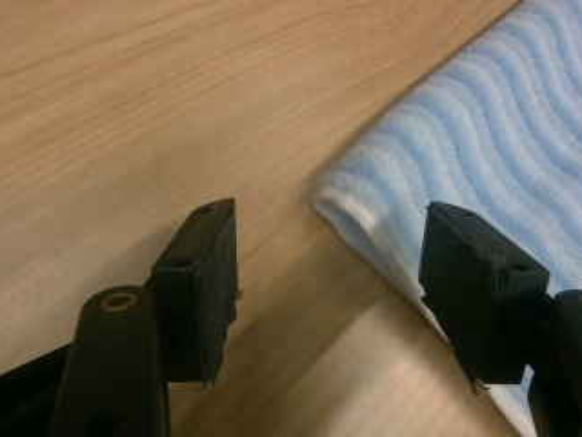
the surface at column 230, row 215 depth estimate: 9 centimetres
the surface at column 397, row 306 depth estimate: 13 centimetres
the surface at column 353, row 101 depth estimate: 15 centimetres
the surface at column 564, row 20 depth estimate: 18 centimetres
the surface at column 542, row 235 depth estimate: 15 centimetres
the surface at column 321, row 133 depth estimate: 14 centimetres
